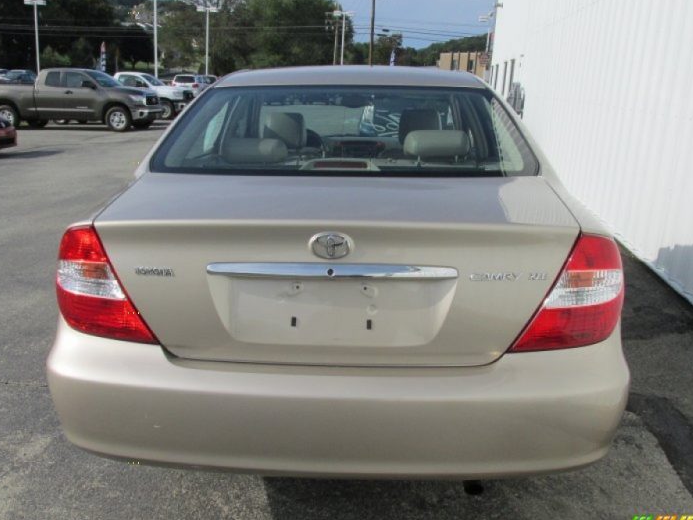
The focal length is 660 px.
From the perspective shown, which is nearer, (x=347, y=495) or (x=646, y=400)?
(x=347, y=495)

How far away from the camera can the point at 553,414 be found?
77.2 inches

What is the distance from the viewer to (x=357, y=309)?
1.96 m

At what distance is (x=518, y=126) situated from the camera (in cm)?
297

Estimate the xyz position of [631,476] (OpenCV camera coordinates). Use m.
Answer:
(1.21, 0.92, 2.85)

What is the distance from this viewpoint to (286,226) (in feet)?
6.35

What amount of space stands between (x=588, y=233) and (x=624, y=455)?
1454 mm

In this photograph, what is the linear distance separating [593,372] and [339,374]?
2.53 feet

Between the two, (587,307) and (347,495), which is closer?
(587,307)

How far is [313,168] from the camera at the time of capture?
102 inches

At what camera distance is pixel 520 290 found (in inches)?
77.6

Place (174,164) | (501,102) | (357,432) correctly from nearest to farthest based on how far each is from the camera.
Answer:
(357,432) < (174,164) < (501,102)

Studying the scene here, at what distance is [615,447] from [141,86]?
2726 centimetres

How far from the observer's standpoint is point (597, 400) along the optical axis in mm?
2006

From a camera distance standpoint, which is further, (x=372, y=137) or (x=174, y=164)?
(x=372, y=137)

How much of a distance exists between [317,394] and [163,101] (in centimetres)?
2682

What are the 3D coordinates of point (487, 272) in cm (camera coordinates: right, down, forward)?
(41, 4, 195)

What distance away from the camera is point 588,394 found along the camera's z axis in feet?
6.54

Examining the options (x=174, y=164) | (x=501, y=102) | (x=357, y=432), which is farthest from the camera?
(x=501, y=102)

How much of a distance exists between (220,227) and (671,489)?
7.11 ft

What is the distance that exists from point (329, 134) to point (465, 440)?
6.30 ft

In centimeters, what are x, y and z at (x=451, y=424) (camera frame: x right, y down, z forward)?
(31, 48, 193)

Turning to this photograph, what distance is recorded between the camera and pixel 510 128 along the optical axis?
9.83 feet
